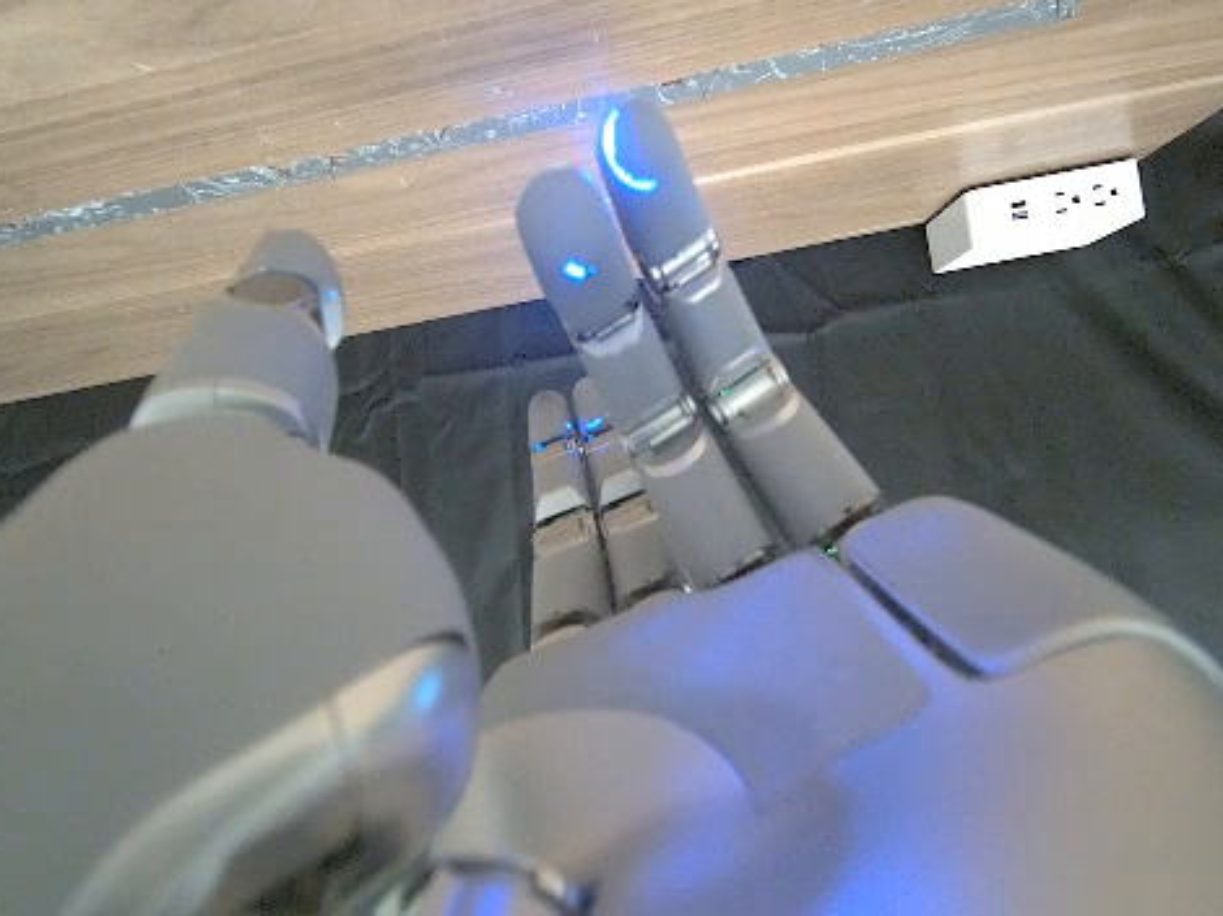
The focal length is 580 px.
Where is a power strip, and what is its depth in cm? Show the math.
Position in the image: (1042, 214)
Opposite edges: (1028, 180), (1042, 252)
Size in the image = sqrt((1042 - 1028)^2 + (252 - 180)^2) = 73 px
Actual size: about 6.0 cm
Depth = focal length * actual size / size in the image = 580 * 6.0 / 73 = 47.7 cm
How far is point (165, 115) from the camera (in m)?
0.23
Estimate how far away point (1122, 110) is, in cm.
37.8
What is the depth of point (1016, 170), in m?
0.45
